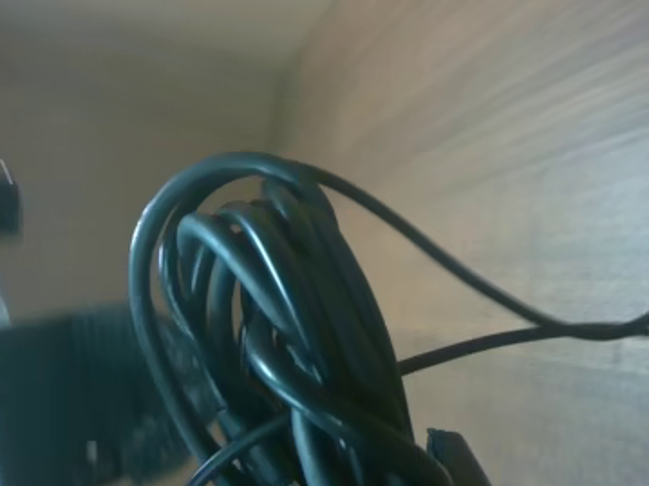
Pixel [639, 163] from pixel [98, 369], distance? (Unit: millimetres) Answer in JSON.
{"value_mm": 234}
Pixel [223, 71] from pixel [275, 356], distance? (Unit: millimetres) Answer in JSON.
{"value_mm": 907}
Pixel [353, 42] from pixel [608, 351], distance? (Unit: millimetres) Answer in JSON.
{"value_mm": 494}
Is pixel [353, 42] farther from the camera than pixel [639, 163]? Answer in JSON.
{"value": true}
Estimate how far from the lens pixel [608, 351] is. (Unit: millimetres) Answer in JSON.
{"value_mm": 251}
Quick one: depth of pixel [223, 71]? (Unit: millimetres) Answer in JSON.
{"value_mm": 934}
